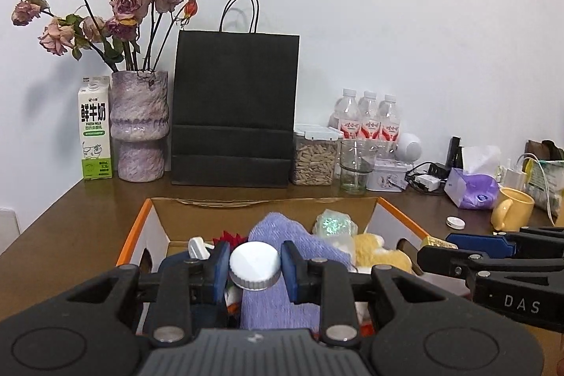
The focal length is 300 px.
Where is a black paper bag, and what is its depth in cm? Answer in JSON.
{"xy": [235, 109], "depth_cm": 58.3}
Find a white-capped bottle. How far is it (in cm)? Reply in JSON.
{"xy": [255, 264], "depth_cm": 13.0}
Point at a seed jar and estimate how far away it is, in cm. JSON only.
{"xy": [314, 156], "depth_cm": 63.0}
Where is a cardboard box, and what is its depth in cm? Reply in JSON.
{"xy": [385, 217], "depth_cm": 38.2}
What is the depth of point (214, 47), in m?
0.548
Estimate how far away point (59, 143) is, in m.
0.661
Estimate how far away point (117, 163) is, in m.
0.643
